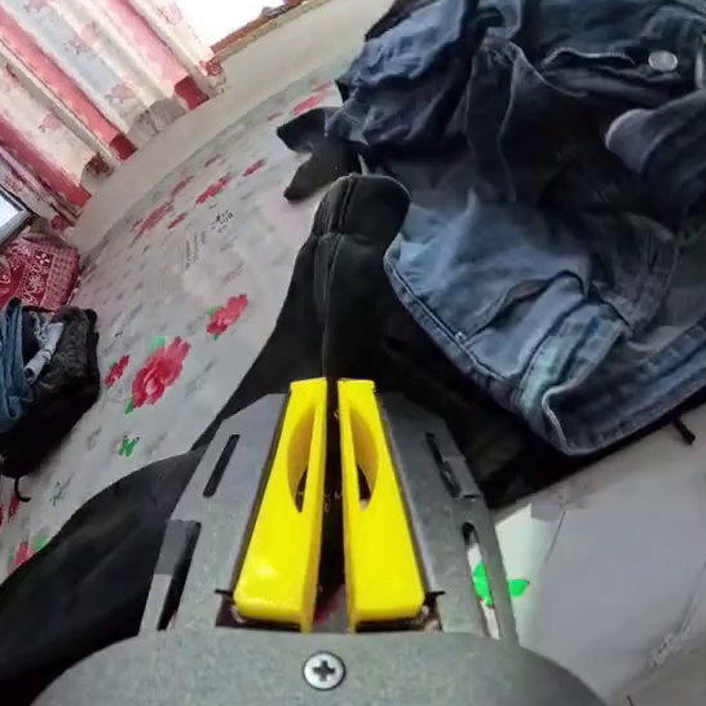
- Depth of the point at (451, 325) from the viewer?
- approx. 34.7 cm
- Is the point at (588, 383) located more distant from the camera compared to the point at (435, 96)? Yes or no?
- no
- Out of the point at (66, 172) and the point at (568, 363), which is closer in?
- the point at (568, 363)
- How far back is the point at (111, 168) relative to the point at (308, 197), as seen by the camera?
- approx. 80.4 cm
